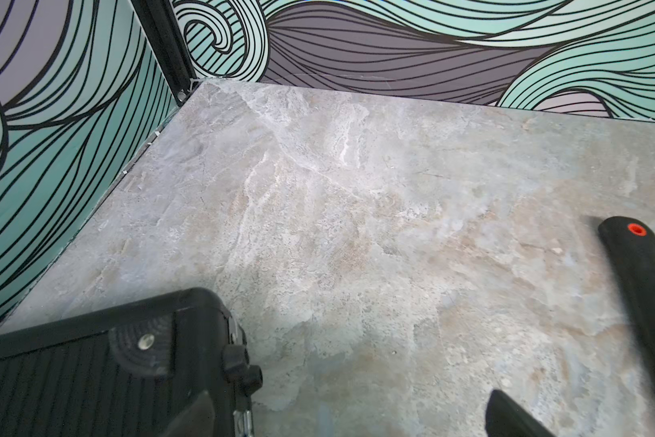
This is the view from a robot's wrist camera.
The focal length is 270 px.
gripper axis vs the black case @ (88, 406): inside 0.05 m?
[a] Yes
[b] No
[b] No
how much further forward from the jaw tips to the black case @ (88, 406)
7 mm
